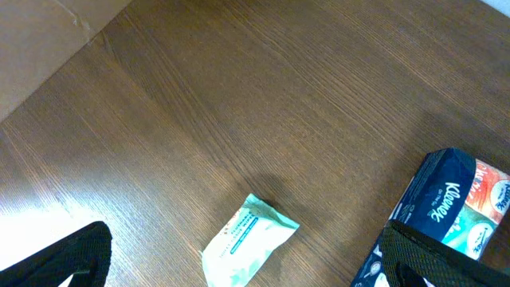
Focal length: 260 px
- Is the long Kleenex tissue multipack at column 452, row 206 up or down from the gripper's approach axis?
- You'd move down.
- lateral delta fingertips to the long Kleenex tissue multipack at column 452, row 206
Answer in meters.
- Probably 0.199 meters to the right.
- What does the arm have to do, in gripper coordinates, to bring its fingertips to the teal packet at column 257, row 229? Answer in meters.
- Go 0.003 meters to the right, 0.141 meters down and 0.146 meters forward.
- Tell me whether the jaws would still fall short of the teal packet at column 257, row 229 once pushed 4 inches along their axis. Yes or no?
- yes
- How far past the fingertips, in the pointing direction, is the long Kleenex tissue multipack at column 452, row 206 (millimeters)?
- Looks like 134 millimeters.
